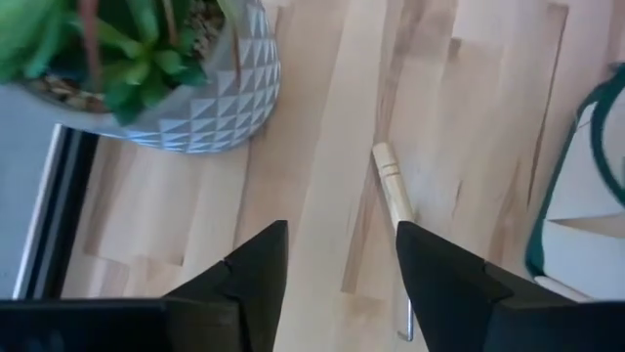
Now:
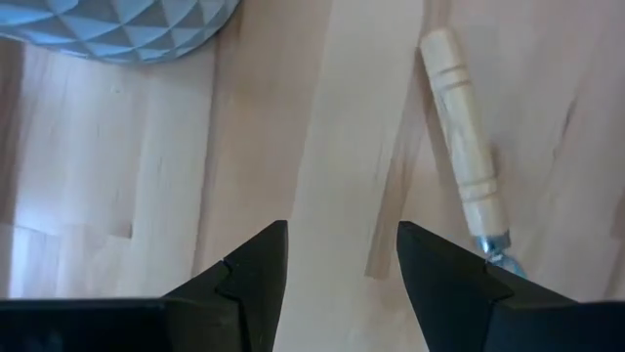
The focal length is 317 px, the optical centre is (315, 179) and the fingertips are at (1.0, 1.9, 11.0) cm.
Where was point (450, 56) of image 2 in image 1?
[388, 157]
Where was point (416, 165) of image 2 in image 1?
[371, 221]
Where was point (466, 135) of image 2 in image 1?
[398, 203]
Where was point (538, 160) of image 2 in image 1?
[443, 218]
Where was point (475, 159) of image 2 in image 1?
[403, 217]
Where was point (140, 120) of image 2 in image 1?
[196, 188]
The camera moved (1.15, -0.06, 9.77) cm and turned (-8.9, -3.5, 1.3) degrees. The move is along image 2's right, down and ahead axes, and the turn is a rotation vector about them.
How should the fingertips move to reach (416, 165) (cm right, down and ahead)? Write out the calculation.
Same point in image 1: (371, 221)
Lens distortion: small
Without the rotation = (371, 221) rotated by (8.9, 3.5, -1.3) degrees = (391, 170)
Disparity in x = 391 − 416 = -25 px
Pixels from centre = 391 − 315 = 76 px
Depth = (focal length × move right − pixels from centre × move ahead) / disparity = (317 × 1.15 − 76 × 9.77) / (-25) = (364.55 − 742.52) / (-25) = -377.97 / (-25) = 15.1 cm
Right of the camera = (x − centre x) × depth / focal length = (416 − 315) × 15.1 / 317 = 4.8 cm
Down from the camera = (y − centre y) × depth / focal length = (165 − 179) × 15.1 / 317 = -0.7 cm
Offset = (right, down, depth) − fingertips = (4.8, -0.7, 15.1) − (1.0, 1.9, 11.0) = (3.8, -2.6, 4.1) cm
Between the fingers? no
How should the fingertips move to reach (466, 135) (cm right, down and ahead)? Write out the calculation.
Same point in image 1: (398, 203)
Lens distortion: small
Without the rotation = (398, 203) rotated by (8.9, 3.5, -1.3) degrees = (419, 151)
Disparity in x = 419 − 466 = -47 px
Pixels from centre = 419 − 315 = 104 px
Depth = (focal length × move right − pixels from centre × move ahead) / disparity = (317 × 1.15 − 104 × 9.77) / (-47) = (364.55 − 1016.08) / (-47) = -651.53 / (-47) = 13.9 cm
Right of the camera = (x − centre x) × depth / focal length = (466 − 315) × 13.9 / 317 = 6.6 cm
Down from the camera = (y − centre y) × depth / focal length = (135 − 179) × 13.9 / 317 = -1.9 cm
Offset = (right, down, depth) − fingertips = (6.6, -1.9, 13.9) − (1.0, 1.9, 11.0) = (5.6, -3.8, 2.9) cm
Between the fingers? no
